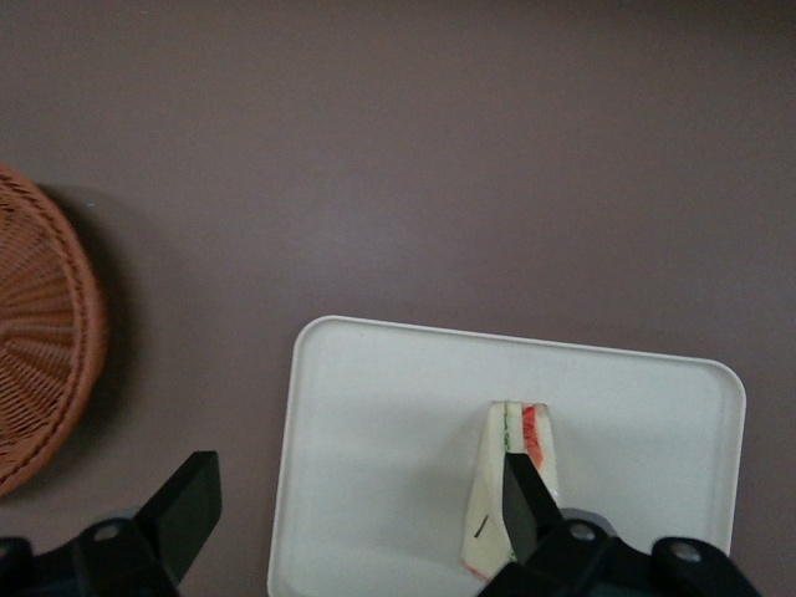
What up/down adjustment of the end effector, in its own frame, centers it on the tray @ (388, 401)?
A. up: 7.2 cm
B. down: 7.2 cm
B
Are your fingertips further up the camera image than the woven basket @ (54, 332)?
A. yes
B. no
B
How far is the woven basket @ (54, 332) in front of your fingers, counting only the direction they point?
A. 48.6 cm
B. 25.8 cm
B
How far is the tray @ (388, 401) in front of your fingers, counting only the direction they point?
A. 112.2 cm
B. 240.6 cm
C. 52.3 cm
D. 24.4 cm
D
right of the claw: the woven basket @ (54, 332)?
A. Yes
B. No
B
